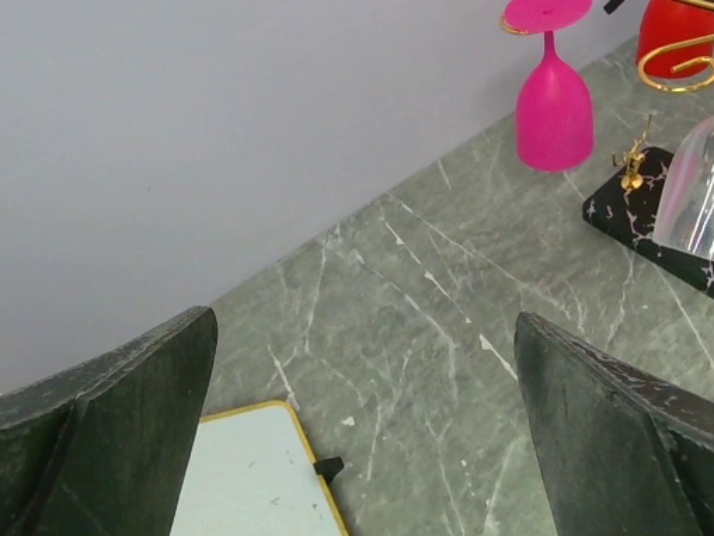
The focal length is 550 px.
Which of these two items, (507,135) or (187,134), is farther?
(507,135)

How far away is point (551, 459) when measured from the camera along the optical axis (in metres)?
0.12

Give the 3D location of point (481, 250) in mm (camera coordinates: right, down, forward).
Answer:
(160, -23, 699)

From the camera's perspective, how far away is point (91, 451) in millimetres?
87

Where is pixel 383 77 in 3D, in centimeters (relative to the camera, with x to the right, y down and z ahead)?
(3.4, -23.7, 67.8)

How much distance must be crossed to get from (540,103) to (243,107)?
0.32 m

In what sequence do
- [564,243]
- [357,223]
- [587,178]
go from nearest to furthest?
[564,243] < [587,178] < [357,223]

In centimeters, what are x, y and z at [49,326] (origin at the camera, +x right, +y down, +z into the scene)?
(-38.1, 7.2, 68.7)

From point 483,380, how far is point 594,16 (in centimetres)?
55.9

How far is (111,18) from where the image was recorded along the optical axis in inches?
19.62

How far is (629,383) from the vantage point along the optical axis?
3.67 inches

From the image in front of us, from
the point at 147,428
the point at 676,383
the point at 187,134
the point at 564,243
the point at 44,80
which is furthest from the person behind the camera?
the point at 564,243

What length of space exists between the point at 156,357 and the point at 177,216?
593 millimetres

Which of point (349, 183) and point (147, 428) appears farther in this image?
point (349, 183)

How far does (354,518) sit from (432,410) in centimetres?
13.7

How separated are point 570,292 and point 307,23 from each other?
1.384 feet

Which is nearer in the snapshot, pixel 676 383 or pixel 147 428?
pixel 147 428

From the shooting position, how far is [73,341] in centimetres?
71.9

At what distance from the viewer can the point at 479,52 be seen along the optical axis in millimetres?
722

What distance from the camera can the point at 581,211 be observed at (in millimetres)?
688

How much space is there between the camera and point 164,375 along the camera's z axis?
0.12 meters

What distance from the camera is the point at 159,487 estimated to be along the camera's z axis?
11.5cm

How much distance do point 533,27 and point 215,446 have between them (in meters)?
0.51
